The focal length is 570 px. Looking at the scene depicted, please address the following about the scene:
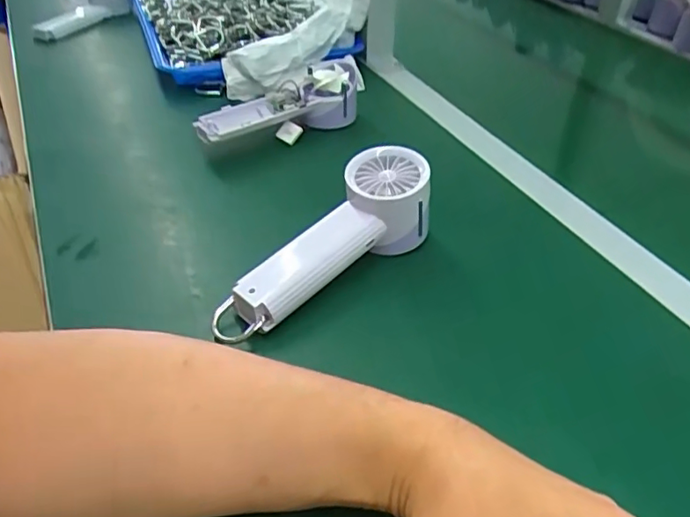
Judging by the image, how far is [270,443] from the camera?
249 millimetres

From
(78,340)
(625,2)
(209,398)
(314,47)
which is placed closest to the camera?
(209,398)

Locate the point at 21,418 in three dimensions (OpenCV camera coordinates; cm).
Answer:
(-14.8, 7.3, 26.8)

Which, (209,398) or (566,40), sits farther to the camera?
(566,40)

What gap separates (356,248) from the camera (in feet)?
1.357

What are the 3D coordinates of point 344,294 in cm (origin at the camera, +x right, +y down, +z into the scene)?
(0.0, 2.6, 41.3)

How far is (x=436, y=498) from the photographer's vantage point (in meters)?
0.222

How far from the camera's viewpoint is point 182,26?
0.693 meters

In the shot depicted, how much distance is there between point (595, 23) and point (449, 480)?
0.854 metres

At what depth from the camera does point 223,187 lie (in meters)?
0.713

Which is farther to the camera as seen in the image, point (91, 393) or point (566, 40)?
point (566, 40)

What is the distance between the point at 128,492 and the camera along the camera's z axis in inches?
10.33

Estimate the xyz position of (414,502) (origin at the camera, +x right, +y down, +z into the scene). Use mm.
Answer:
(28, 98, 228)

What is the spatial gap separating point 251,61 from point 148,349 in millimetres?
416

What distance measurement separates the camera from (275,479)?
25.4 centimetres

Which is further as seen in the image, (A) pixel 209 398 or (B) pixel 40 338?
(B) pixel 40 338

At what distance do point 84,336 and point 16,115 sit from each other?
18.09 inches

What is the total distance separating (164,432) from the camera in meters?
0.257

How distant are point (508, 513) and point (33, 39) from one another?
0.860 meters

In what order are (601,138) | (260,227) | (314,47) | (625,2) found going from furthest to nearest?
(601,138)
(625,2)
(260,227)
(314,47)

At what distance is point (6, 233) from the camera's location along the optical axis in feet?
1.707

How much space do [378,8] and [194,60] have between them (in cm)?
22.6

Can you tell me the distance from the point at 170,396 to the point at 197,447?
26mm
